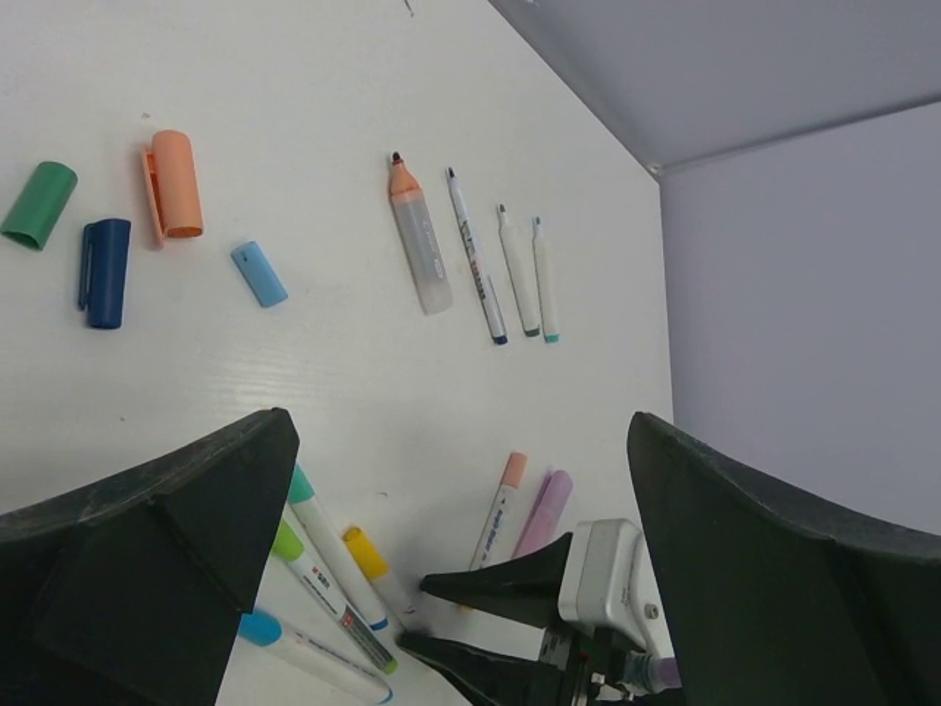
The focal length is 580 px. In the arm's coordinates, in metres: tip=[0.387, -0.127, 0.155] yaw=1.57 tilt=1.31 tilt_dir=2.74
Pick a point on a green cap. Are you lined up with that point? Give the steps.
Green cap: at (34, 214)
Where the gripper would land if it went straight down: (166, 437)
Gap right in the picture ≈ -0.059 m
Gap up in the picture ≈ 0.071 m
Picture right, in the arm's axes = (cos(yaw), sin(yaw)) = (cos(1.57), sin(1.57)) = (0.001, 1.000)
Picture up, in the arm's axes = (-sin(yaw), cos(yaw)) = (-1.000, 0.001)
Move = gap right × picture right + gap up × picture up = -0.059 × (0.001, 1.000) + 0.071 × (-1.000, 0.001) = (-0.071, -0.059) m
Target = tip + move = (0.387, -0.127) + (-0.071, -0.059) = (0.316, -0.186) m
Length of the move = √((-0.071)² + (-0.059)²) = 0.092 m
Lined up (within 0.02 m)? 0.092 ≥ 0.02, so no
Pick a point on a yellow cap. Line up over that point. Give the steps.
Yellow cap: at (360, 547)
Where the gripper would land if it went straight down: (166, 437)
Gap right in the picture ≈ 0.109 m
Gap up in the picture ≈ -0.052 m
Picture right, in the arm's axes = (cos(yaw), sin(yaw)) = (cos(1.57), sin(1.57)) = (0.001, 1.000)
Picture up, in the arm's axes = (-sin(yaw), cos(yaw)) = (-1.000, 0.001)
Move = gap right × picture right + gap up × picture up = 0.109 × (0.001, 1.000) + (-0.052) × (-1.000, 0.001) = (0.052, 0.109) m
Target = tip + move = (0.387, -0.127) + (0.052, 0.109) = (0.439, -0.018) m
Length of the move = √(0.052² + 0.109²) = 0.121 m
Lined up already (within 0.02 m)? 0.121 ≥ 0.02, so no
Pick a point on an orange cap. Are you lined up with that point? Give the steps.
Orange cap: at (168, 161)
Where the gripper would land if it went straight down: (166, 437)
Gap right in the picture ≈ -0.022 m
Gap up in the picture ≈ 0.106 m
Picture right, in the arm's axes = (cos(yaw), sin(yaw)) = (cos(1.57), sin(1.57)) = (0.001, 1.000)
Picture up, in the arm's axes = (-sin(yaw), cos(yaw)) = (-1.000, 0.001)
Move = gap right × picture right + gap up × picture up = -0.022 × (0.001, 1.000) + 0.106 × (-1.000, 0.001) = (-0.106, -0.022) m
Target = tip + move = (0.387, -0.127) + (-0.106, -0.022) = (0.281, -0.149) m
Length of the move = √((-0.106)² + (-0.022)²) = 0.108 m
Lined up (within 0.02 m)? 0.108 ≥ 0.02, so no
